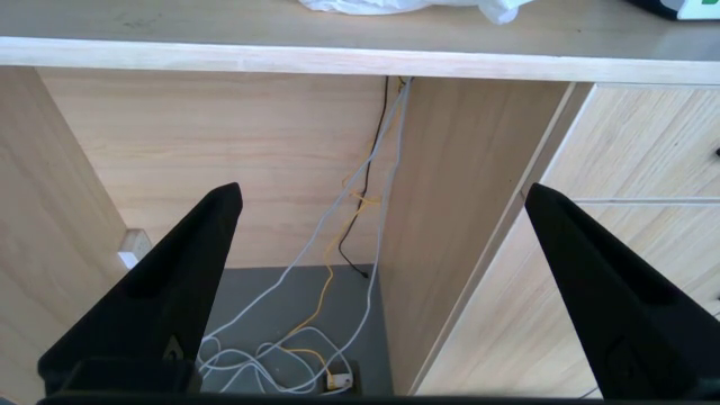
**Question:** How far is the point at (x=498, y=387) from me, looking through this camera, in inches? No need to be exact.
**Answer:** The estimated depth of the point at (x=498, y=387) from the camera is 32 in.

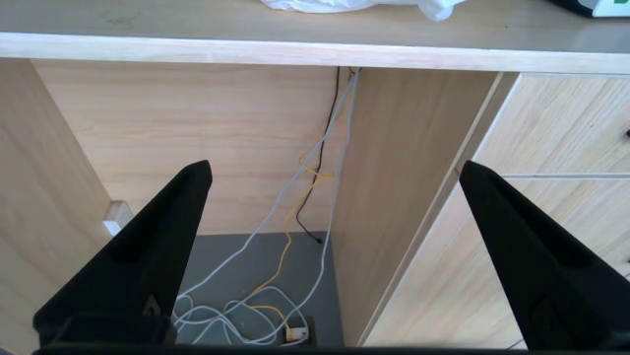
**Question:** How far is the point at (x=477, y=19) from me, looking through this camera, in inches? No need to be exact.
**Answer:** The estimated depth of the point at (x=477, y=19) from the camera is 12 in.

